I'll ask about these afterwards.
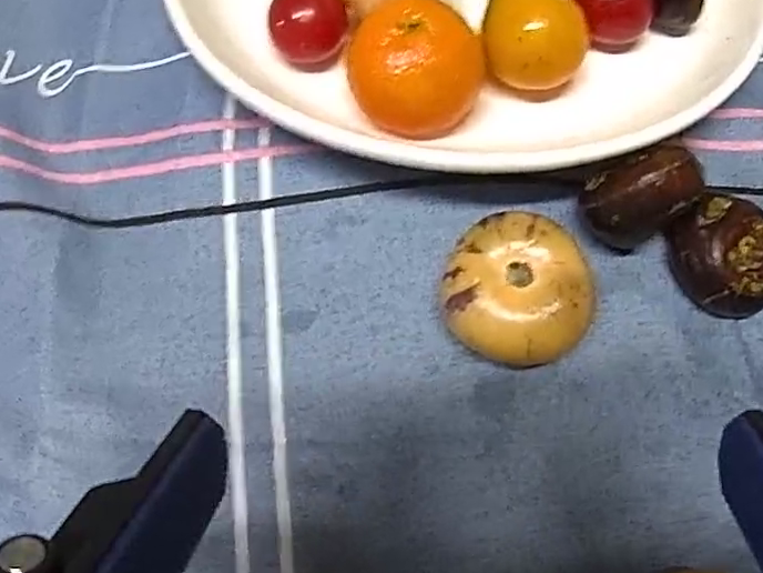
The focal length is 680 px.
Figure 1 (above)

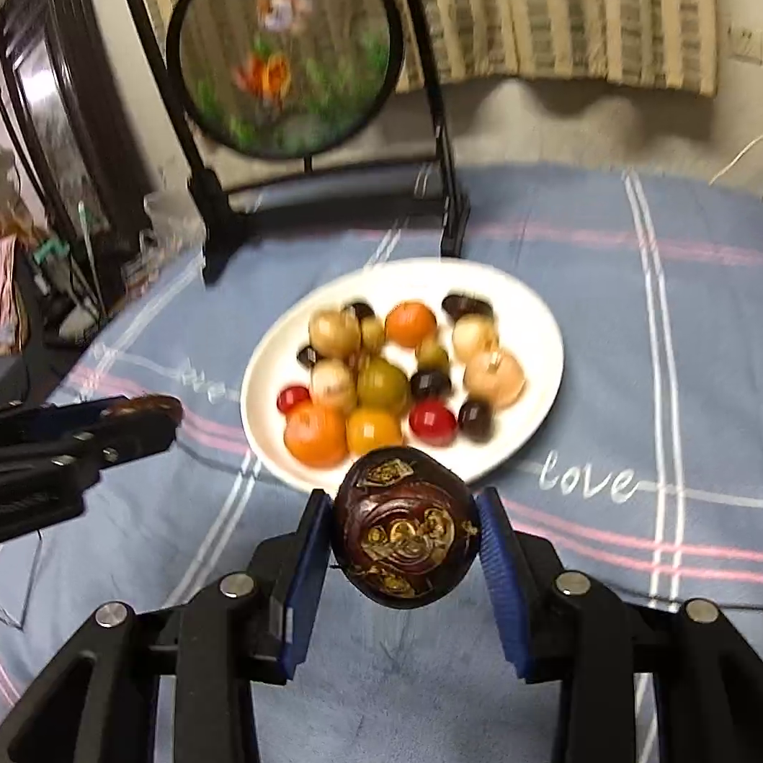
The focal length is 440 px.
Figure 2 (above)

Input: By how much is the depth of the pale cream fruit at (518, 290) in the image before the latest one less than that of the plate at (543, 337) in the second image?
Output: 141 mm.
